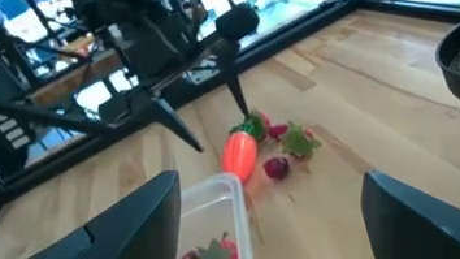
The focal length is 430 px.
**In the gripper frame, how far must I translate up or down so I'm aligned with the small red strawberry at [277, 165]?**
It's 0.135 meters down in the gripper's frame.

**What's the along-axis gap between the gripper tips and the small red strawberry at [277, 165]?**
That'd be 0.281 meters.

